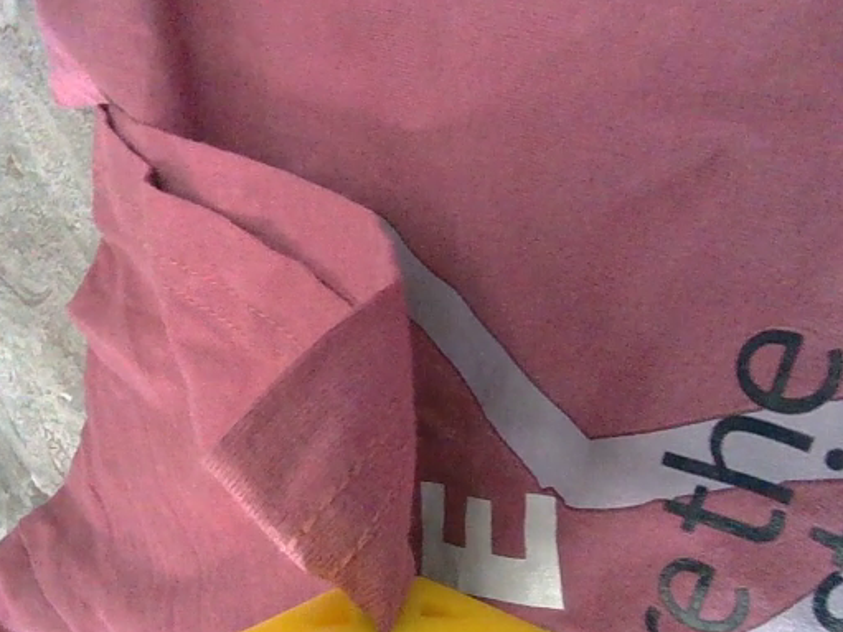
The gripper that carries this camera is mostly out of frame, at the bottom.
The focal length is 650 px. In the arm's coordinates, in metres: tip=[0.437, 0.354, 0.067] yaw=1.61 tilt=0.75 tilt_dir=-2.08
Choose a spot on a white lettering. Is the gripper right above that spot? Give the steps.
White lettering: pixel (520, 581)
Where the gripper would land: (518, 533)
Error right in the image ≈ 0.000 m
Error up in the image ≈ -0.010 m
Image right, in the arm's axes = (cos(yaw), sin(yaw)) = (cos(1.61), sin(1.61)) = (-0.039, 0.999)
Image up, in the arm's axes = (-sin(yaw), cos(yaw)) = (-0.999, -0.039)
Move = error right * image right + error up * image up = 0.000 * (-0.039, 0.999) + (-0.010) * (-0.999, -0.039) = (0.010, 0.000) m
Goal = tip + move = (0.437, 0.354) + (0.010, 0.000) = (0.447, 0.354) m
Distance to move = sqrt(0.010^2 + 0.000^2) = 0.010 m
Lined up (within 0.02 m)? 0.010 < 0.02, so yes
